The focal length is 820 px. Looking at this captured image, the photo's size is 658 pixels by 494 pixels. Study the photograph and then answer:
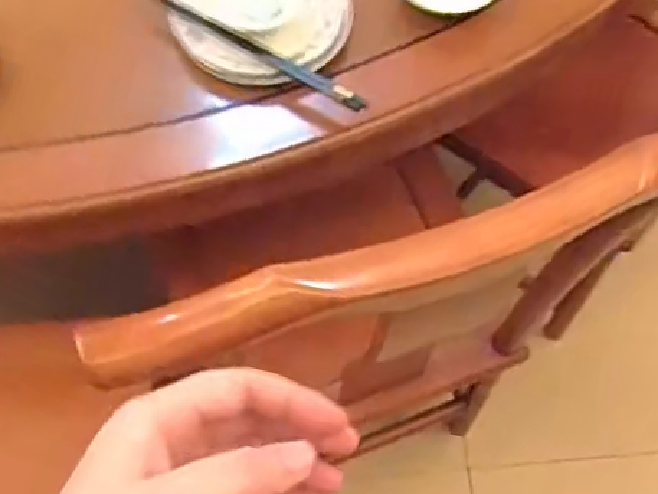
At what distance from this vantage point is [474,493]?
1339 millimetres

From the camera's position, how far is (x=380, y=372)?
98.2 centimetres

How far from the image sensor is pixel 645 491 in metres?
1.30

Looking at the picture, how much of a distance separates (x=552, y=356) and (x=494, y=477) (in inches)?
9.05

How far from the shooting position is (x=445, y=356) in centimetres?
100.1

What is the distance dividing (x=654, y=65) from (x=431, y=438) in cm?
72.7

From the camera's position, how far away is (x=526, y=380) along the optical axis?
4.496 feet

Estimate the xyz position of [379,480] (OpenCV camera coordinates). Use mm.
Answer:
(87, 404, 1396)

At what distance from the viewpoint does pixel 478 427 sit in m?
1.36

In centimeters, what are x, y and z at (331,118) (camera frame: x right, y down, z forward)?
(0.3, -12.5, 80.7)

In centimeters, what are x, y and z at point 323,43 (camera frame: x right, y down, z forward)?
(-0.5, -19.3, 79.2)

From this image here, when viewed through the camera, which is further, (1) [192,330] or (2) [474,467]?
(2) [474,467]

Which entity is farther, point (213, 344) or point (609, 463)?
point (609, 463)

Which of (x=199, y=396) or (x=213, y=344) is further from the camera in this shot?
(x=213, y=344)

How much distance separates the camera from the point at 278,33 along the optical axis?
0.79 meters

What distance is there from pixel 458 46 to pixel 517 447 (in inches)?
28.11

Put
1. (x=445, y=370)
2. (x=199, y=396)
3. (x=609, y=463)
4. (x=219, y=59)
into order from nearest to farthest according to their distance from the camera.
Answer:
(x=199, y=396) → (x=219, y=59) → (x=445, y=370) → (x=609, y=463)

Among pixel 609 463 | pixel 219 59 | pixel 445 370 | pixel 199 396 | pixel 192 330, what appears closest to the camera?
pixel 199 396

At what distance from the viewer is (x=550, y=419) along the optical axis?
135.4 centimetres

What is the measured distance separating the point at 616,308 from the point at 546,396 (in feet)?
0.63

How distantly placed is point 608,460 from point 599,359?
0.549 ft

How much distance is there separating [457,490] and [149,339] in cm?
99.6

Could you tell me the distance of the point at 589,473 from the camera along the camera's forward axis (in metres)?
1.33
